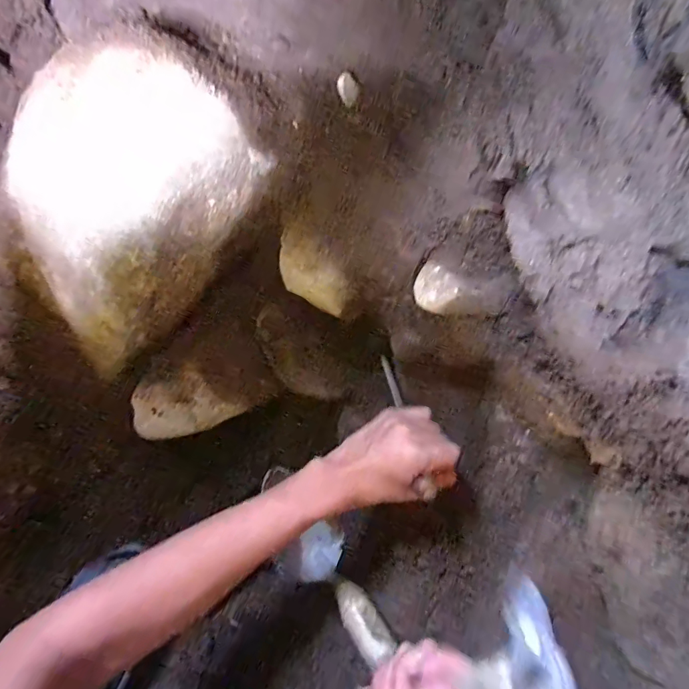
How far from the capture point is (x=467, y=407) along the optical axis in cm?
48.0

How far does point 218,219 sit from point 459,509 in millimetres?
408

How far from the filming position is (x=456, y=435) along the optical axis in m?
0.486

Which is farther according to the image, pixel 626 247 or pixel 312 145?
pixel 312 145

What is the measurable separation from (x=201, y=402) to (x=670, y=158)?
0.464 metres

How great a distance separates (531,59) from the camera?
224 millimetres

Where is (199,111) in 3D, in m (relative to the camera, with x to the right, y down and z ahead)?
(-0.128, -0.206, 0.369)

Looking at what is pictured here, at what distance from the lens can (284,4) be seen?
41.7 centimetres

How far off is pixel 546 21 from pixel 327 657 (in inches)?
23.33

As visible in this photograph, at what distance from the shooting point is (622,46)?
18.6cm

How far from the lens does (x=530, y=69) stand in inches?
8.94

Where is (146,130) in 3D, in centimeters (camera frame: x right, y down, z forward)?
(-16.9, -18.2, 35.6)

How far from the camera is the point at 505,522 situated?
44.2cm

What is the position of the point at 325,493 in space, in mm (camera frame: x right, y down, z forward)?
(-17, 132, 381)

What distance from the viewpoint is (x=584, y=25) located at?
0.649ft

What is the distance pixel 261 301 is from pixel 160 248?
0.456 feet

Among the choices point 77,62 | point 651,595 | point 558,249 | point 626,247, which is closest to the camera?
point 626,247

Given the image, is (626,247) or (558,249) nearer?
(626,247)

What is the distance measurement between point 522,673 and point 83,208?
0.475 meters

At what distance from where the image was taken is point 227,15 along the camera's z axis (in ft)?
1.427

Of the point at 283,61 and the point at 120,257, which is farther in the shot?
the point at 283,61

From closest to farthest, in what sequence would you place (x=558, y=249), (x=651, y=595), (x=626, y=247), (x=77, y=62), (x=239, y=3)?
1. (x=626, y=247)
2. (x=558, y=249)
3. (x=651, y=595)
4. (x=77, y=62)
5. (x=239, y=3)
